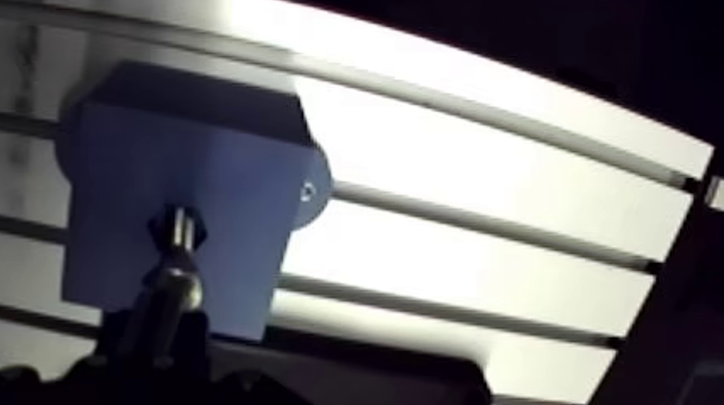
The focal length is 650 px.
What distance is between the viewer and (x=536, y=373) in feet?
1.141

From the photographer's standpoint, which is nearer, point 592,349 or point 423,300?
point 423,300

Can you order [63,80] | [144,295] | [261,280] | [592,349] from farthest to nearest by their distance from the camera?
[592,349] → [63,80] → [261,280] → [144,295]

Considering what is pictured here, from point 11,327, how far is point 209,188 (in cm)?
16.6

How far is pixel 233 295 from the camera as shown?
8.68 inches

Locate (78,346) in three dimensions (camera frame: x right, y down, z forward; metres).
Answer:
(-0.141, 0.071, 0.298)

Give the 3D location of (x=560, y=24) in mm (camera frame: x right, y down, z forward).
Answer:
(404, -359, 1235)

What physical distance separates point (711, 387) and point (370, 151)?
197.9cm

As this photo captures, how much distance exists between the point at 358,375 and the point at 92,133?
0.630 feet

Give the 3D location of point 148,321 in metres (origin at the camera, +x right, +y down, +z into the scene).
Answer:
(-0.051, 0.028, 0.149)

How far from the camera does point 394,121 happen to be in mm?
278

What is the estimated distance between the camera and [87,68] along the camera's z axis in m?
0.247

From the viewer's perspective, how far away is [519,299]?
324mm

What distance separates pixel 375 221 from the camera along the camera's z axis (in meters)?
0.295

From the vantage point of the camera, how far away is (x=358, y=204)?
291 millimetres

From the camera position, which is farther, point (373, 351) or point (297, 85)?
point (373, 351)

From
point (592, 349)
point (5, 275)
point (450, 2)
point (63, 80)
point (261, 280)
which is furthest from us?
point (450, 2)

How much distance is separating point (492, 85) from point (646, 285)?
0.150 meters

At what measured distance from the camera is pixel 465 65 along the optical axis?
27.3cm

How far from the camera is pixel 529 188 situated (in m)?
0.301

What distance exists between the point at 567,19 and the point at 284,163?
1.175 metres

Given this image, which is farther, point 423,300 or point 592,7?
point 592,7

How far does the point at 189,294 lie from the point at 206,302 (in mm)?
48
